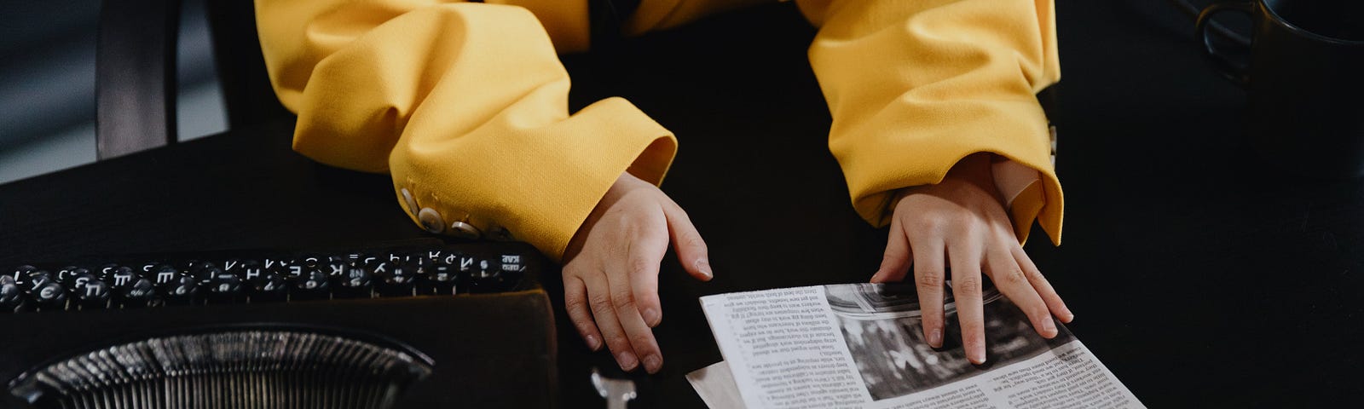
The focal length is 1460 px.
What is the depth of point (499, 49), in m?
0.954
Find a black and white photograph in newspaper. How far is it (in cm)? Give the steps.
Pixel: (907, 348)
Edge pixels: (839, 326), (1074, 340)
Span in the image = √((1074 − 839)² + (340 − 326)²) = 235 px
Actual span ≈ 12.8 cm
Distance from the camera = focal length × actual span ÷ span in the image = 1460 × 12.8 ÷ 235 = 79.5 cm
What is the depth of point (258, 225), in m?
0.902
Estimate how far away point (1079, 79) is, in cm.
104.3
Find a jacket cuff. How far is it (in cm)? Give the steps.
Pixel: (528, 175)
Edge pixels: (400, 199), (675, 142)
Span in the image = √((675 − 400)² + (199 − 142)²) = 281 px
Actual span ≈ 16.9 cm
Distance from the camera = focal length × actual span ÷ span in the image = 1460 × 16.9 ÷ 281 = 87.8 cm
